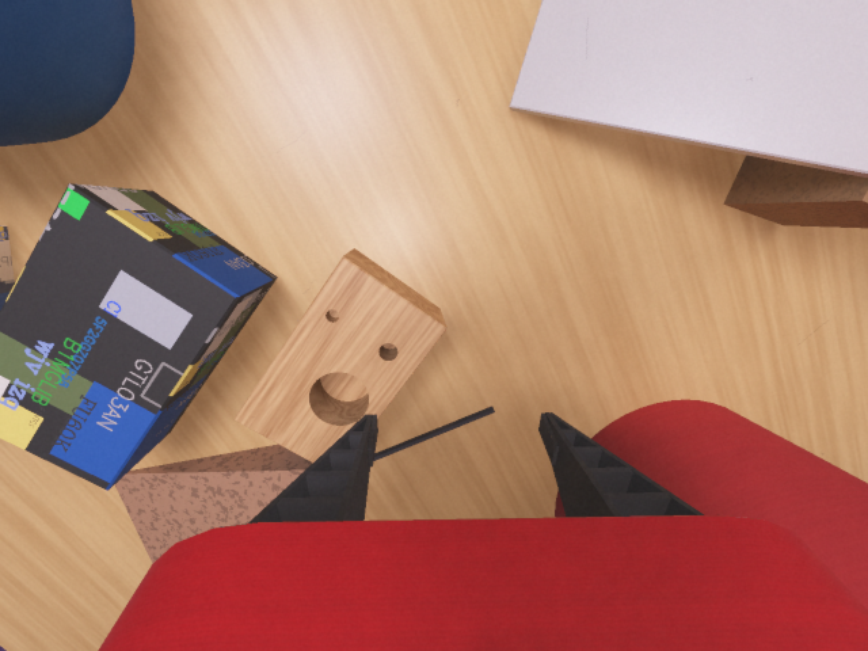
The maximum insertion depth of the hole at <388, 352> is 13 mm.
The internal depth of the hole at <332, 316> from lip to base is 6 mm.
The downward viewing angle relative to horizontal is 73 degrees.
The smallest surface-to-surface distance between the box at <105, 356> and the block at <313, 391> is 18 mm.
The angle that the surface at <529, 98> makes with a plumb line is 62 degrees.
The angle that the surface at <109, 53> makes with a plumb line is 12 degrees.
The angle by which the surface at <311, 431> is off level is 0 degrees.
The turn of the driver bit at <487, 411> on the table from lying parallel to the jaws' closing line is 23 degrees.
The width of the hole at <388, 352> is 7 mm.
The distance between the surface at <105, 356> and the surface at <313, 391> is 65 mm.
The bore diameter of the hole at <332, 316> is 5 mm.
